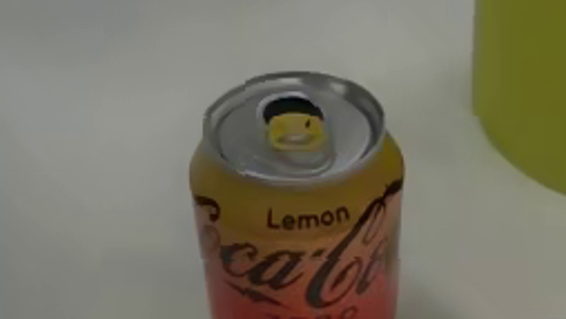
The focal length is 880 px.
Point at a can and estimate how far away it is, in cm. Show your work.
Position in the image: (297, 284)
Edge pixels: (201, 253), (397, 253)
Size in the image = 397 - 201 = 196 px
Actual size ≈ 6.2 cm
Depth = focal length * actual size / size in the image = 880 * 6.2 / 196 = 27.8 cm
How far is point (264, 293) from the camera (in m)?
0.27
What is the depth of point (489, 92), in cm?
44.2
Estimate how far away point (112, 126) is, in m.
0.47
